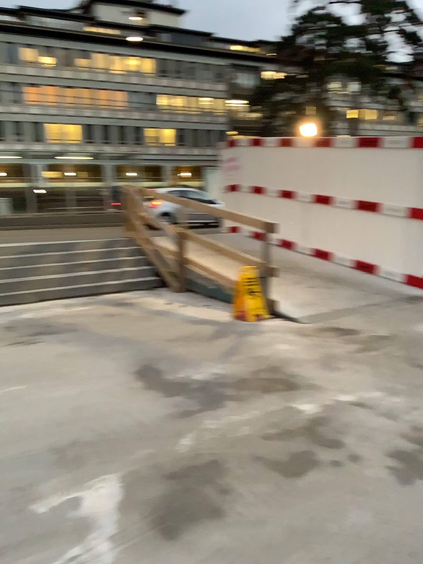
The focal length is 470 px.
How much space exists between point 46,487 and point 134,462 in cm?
46

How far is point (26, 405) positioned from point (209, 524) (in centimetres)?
176

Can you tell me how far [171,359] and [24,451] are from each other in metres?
1.63

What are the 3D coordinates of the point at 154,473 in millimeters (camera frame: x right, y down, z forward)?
(-299, 1050, 2484)

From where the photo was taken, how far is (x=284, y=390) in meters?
3.47

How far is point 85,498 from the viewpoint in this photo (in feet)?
7.54

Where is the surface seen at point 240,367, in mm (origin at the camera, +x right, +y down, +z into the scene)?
(248, 771, 3916)

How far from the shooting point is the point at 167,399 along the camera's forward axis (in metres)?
3.37

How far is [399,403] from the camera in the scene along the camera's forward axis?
10.7 feet

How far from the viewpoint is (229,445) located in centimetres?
274

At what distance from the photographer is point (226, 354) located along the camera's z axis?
4.22 m

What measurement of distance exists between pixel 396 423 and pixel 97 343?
278 cm

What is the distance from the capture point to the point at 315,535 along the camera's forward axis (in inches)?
79.2

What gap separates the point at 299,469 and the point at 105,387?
5.49 ft

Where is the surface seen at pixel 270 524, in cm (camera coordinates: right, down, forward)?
(27, 111, 208)

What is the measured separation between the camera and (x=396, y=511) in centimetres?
216

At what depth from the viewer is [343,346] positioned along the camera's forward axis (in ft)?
14.5
